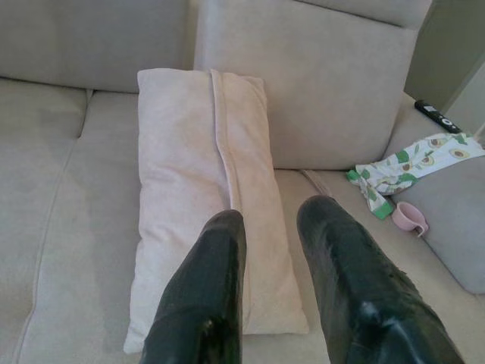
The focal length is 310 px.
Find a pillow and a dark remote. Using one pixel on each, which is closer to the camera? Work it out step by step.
Pillow: at (205, 183), depth ≈ 49.7 cm
Dark remote: at (439, 115), depth ≈ 92.2 cm
Comparison: 49.7 < 92.2
Answer: pillow
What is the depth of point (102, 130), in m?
0.80
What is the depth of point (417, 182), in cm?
82.5
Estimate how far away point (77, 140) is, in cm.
75.1
